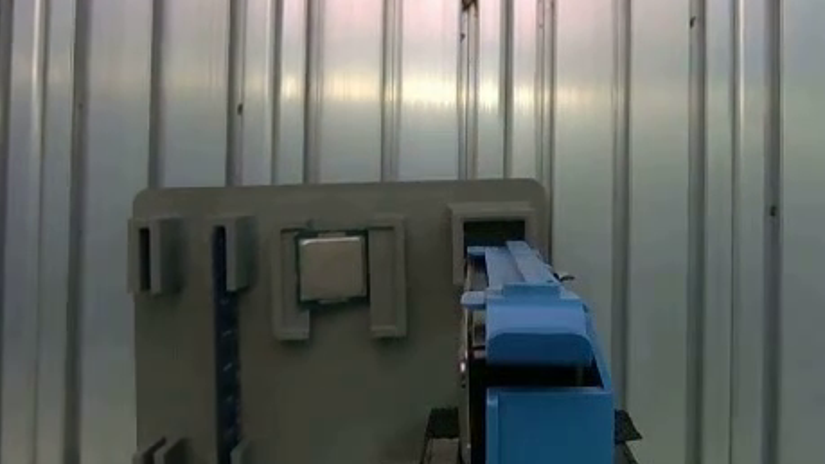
For a 5 centimetres opening, is the processor chip located at 329,267 narrow enough?

yes

What is the distance between the stand located at 337,446 and the processor chip located at 329,267, measured point to point? Answer in centimeters.

9.1 centimetres

What's the distance to the stand located at 337,446 from the camera position? Answer in centimeters.

35.5 centimetres

